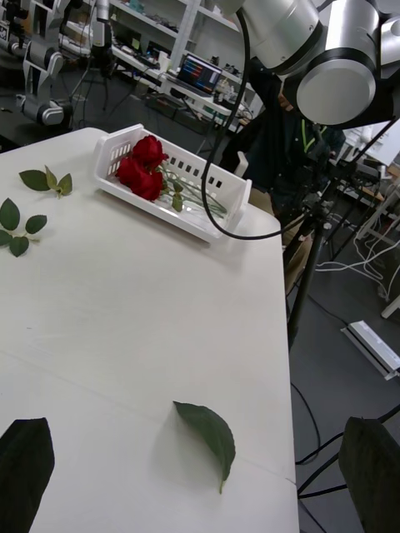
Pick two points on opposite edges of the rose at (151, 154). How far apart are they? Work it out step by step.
True span: about 7.5 cm
Edge pixels: (138, 142), (161, 162)
Apparent span = sqrt((161 - 138)^2 + (162 - 142)^2) = 30 px
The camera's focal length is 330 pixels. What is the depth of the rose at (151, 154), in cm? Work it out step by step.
Distance = focal length * true span / apparent span = 330 * 7.5 / 30 = 82.5 cm
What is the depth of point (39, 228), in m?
0.56
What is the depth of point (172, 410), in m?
0.42
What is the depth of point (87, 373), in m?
0.41
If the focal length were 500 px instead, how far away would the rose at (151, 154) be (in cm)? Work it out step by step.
Distance = focal length * true span / apparent span = 500 * 7.5 / 30 = 125.0 cm
